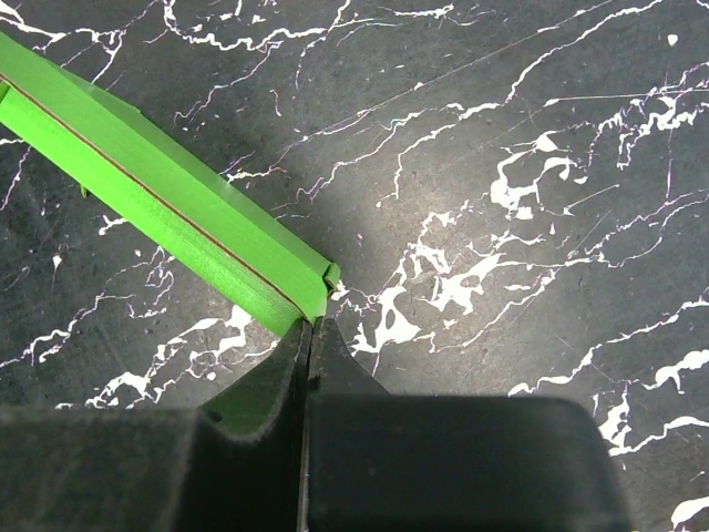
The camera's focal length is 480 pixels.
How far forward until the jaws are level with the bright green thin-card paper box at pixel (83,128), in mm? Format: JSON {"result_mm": 46}
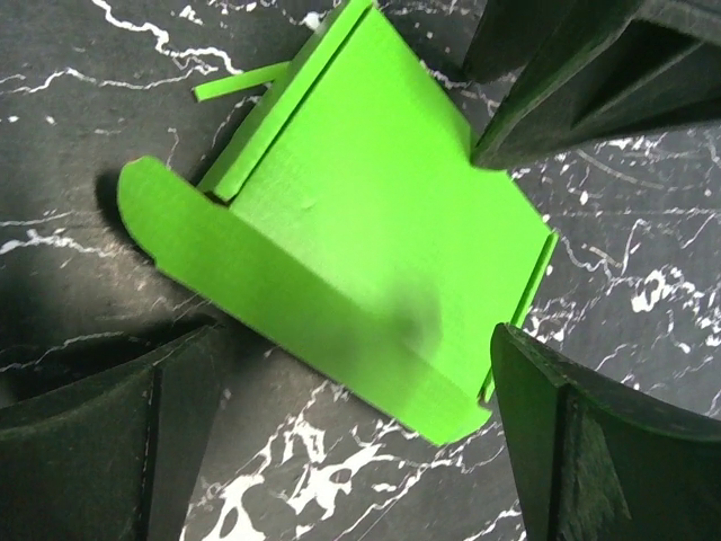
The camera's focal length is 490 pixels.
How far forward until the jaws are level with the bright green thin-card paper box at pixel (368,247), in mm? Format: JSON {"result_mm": 24}
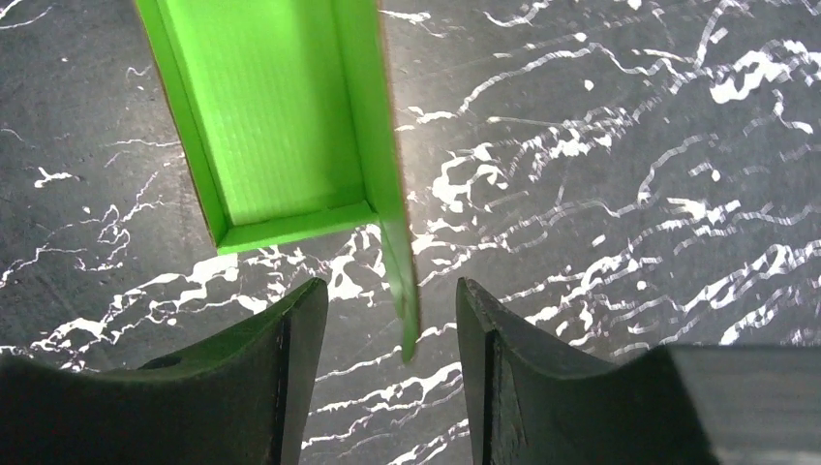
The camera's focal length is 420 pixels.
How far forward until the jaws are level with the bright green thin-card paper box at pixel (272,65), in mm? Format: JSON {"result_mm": 109}
